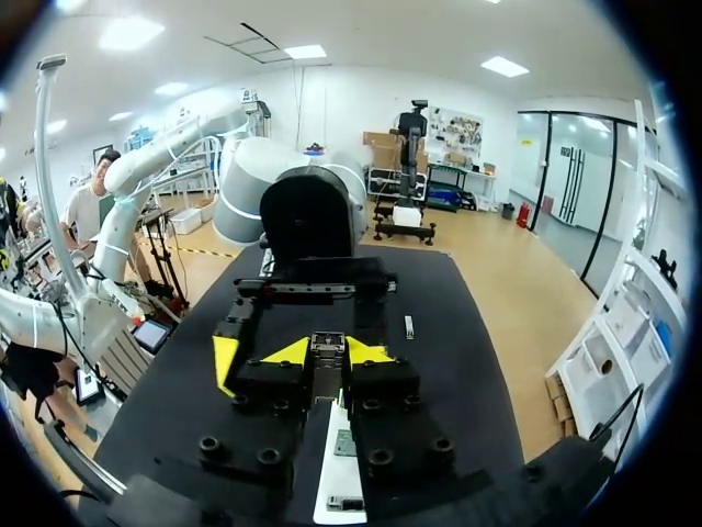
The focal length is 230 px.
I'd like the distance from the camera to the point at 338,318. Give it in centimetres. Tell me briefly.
Estimated at 47.1 cm.
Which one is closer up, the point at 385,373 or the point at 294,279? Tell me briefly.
The point at 385,373, by the look of it.
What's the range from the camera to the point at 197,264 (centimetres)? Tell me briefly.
194.5 cm, roughly.
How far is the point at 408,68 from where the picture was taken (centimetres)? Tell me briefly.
Depth: 281.4 cm.
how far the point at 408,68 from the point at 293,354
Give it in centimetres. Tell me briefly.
438.0 cm
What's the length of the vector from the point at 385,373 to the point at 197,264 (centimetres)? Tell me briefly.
Best guess: 230.4 cm.
